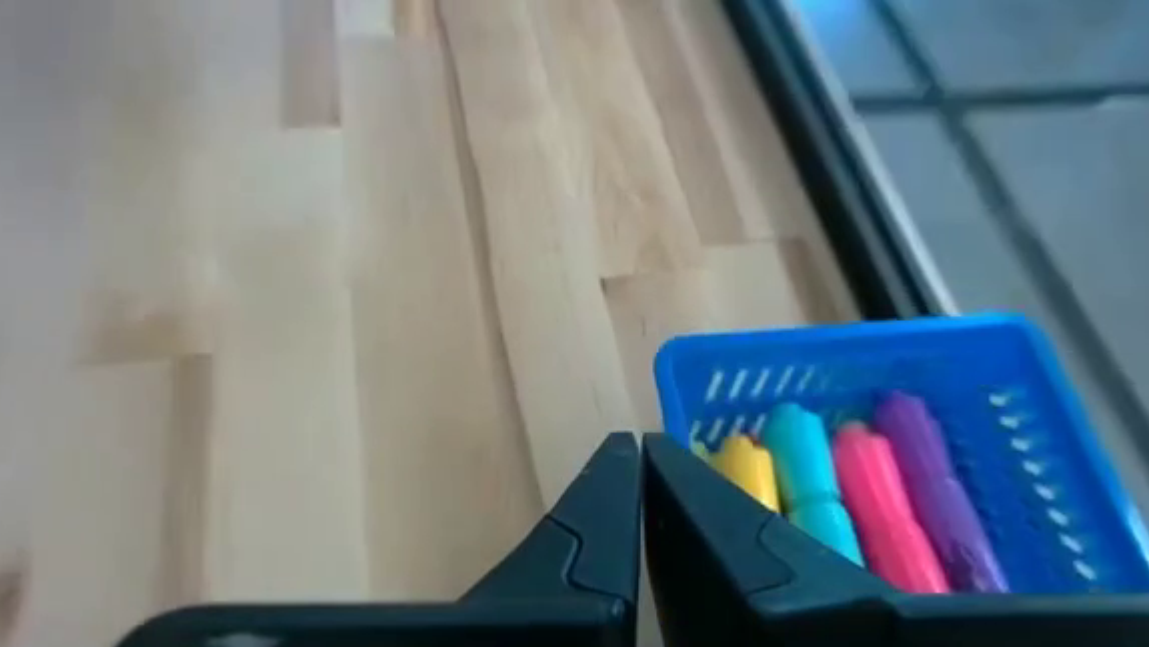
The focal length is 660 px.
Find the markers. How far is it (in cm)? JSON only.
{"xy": [863, 491], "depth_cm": 17.0}
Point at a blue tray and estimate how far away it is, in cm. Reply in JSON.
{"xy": [1073, 433], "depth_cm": 15.9}
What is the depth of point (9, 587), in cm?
17.0
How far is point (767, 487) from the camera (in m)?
0.169
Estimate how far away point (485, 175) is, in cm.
25.0
